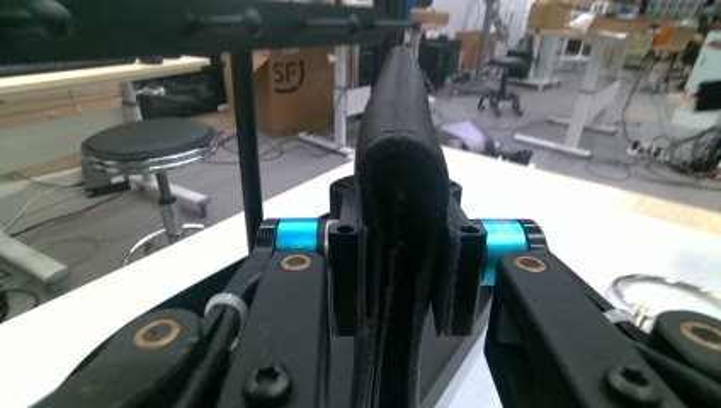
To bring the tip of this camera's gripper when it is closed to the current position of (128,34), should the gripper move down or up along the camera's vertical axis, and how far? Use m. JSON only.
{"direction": "up", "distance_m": 0.072}

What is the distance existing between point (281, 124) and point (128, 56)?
2425 millimetres

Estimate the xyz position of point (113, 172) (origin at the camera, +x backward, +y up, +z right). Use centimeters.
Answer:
(-85.2, 7.3, -57.6)

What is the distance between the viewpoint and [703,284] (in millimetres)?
297

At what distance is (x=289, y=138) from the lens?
2559mm

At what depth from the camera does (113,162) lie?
2.755ft

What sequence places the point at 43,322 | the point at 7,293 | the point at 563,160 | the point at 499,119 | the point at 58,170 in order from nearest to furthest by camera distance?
the point at 43,322, the point at 7,293, the point at 58,170, the point at 563,160, the point at 499,119

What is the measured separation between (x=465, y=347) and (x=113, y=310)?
0.253 metres

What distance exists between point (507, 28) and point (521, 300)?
4334 mm

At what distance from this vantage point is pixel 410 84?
0.349 ft

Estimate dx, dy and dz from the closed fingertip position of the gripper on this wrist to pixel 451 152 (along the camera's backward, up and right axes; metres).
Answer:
(-0.467, 0.089, 0.133)

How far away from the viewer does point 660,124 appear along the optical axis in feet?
8.922

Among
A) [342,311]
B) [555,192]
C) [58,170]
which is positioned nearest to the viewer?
[342,311]

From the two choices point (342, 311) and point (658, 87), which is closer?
point (342, 311)

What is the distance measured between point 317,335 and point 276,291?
1.4cm

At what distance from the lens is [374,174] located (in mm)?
77

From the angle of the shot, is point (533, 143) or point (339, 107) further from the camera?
point (533, 143)

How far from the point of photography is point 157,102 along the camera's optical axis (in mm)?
2335

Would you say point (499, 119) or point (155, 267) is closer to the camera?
point (155, 267)

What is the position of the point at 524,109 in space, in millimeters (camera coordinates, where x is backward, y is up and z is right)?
(-3340, 858, 1487)

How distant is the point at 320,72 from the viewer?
2.469m

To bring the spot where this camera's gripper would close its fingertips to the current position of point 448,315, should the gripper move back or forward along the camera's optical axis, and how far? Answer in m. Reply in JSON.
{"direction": "back", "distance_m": 0.030}

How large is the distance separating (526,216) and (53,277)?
1.425m

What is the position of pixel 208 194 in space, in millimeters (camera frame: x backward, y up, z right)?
(-1779, 46, -736)

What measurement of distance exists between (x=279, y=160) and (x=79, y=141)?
1.002 m

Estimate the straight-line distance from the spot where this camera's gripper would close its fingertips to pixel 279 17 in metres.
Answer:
0.147

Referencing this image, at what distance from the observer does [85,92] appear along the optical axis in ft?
5.218
